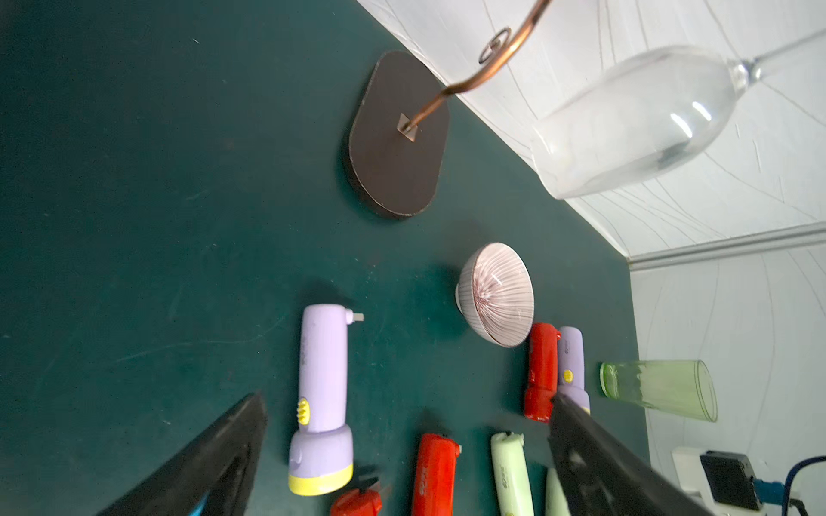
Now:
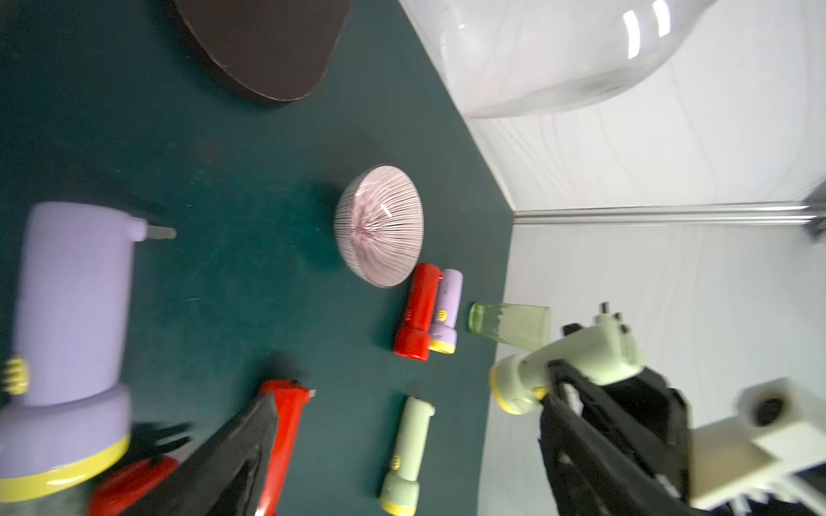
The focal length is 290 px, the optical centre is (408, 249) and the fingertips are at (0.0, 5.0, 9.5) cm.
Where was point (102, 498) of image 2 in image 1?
[338, 511]
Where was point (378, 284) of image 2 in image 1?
[503, 344]
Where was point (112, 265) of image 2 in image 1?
[340, 341]
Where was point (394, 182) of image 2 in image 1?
[500, 255]
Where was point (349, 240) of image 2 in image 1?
[473, 308]
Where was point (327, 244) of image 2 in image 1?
[453, 314]
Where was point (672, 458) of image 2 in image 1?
out of view
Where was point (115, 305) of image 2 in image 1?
[343, 367]
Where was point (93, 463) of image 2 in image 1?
[339, 477]
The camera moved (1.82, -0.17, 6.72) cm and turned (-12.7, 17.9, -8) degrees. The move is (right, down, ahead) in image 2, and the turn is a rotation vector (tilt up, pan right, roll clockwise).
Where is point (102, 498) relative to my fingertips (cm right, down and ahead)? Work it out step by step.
Same point in image 1: (338, 511)
Lens distortion: small
With the camera's turn undone = (338, 511) rotated by (12.7, -17.9, 8) degrees = (219, 422)
Disparity in x = 219 - 102 = 117 px
Pixels from centre = 219 - 408 = -189 px
Depth = (focal length × move right - pixels from centre × move ahead) / disparity = (290 × 1.82 - (-189) × 6.72) / 117 = (527.8 - (-1270.08)) / 117 = 1797.88 / 117 = 15.4 cm
Right of the camera ≈ -16.3 cm
Down from the camera ≈ 12.5 cm
From the fingertips = (right, down, depth) - fingertips = (-16.3, 12.5, 15.4) - (0.0, 5.0, 9.5) = (-16.3, 7.5, 5.9) cm
Between the fingers? no
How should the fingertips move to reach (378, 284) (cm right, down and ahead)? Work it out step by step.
Same point in image 1: (503, 344)
Lens distortion: small
With the camera's turn undone = (503, 344) rotated by (12.7, -17.9, 8) degrees = (399, 279)
Disparity in x = 399 - 378 = 21 px
Pixels from centre = 399 - 408 = -9 px
Depth = (focal length × move right - pixels from centre × move ahead) / disparity = (290 × 1.82 - (-9) × 6.72) / 21 = (527.8 - (-60.48)) / 21 = 588.28 / 21 = 28.0 cm
Right of the camera ≈ -2.9 cm
Down from the camera ≈ 3.2 cm
From the fingertips = (right, down, depth) - fingertips = (-2.9, 3.2, 28.0) - (0.0, 5.0, 9.5) = (-2.9, -1.8, 18.5) cm
Between the fingers? no
